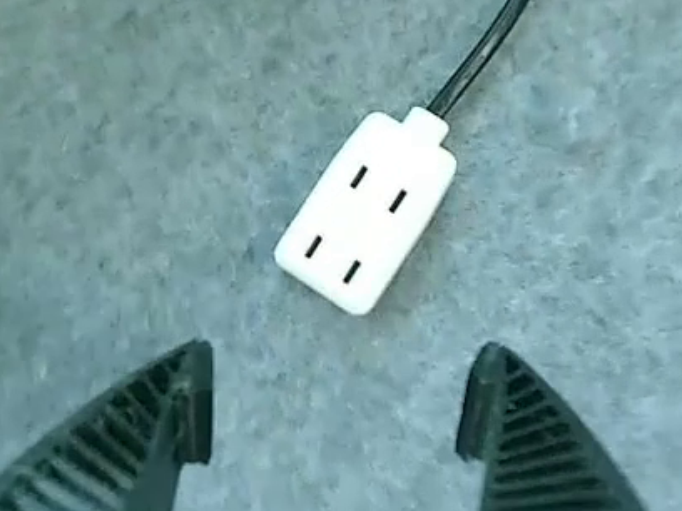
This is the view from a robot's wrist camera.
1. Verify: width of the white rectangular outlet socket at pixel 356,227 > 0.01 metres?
Yep
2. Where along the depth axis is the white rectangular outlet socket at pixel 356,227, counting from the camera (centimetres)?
20.0
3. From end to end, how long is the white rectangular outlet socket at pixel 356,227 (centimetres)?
5.7
